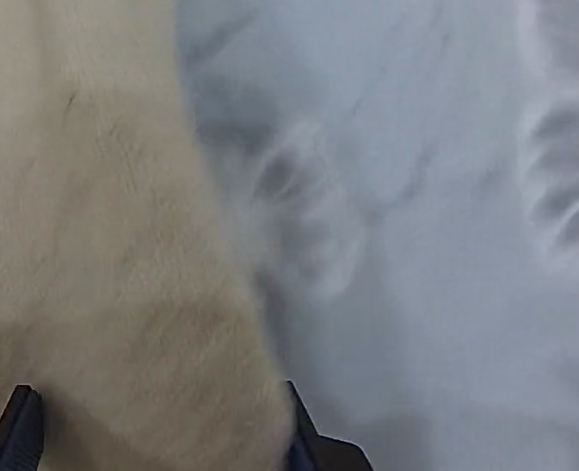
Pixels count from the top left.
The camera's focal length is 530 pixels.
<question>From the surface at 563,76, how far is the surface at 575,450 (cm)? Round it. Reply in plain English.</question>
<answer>That's roughly 10 cm.</answer>
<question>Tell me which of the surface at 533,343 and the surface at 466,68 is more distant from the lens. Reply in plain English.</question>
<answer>The surface at 466,68.</answer>
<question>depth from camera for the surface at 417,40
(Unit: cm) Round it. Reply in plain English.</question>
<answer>I'd say 15 cm.</answer>
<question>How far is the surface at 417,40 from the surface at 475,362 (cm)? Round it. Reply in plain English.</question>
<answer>I get 9 cm.</answer>
